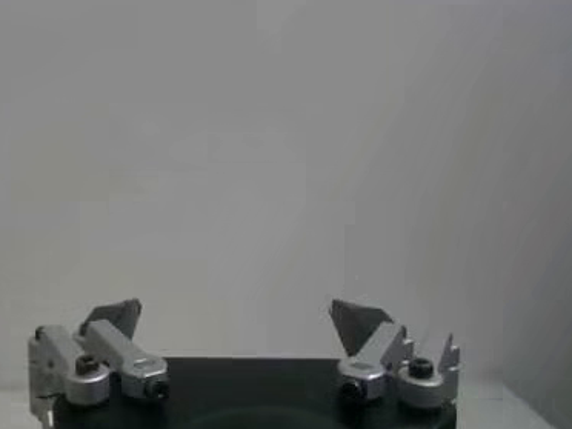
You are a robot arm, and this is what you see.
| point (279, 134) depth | 0.61 m. |
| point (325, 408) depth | 0.15 m. |
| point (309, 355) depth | 0.64 m. |
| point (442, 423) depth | 0.15 m. |
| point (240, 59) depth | 0.60 m. |
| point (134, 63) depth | 0.60 m. |
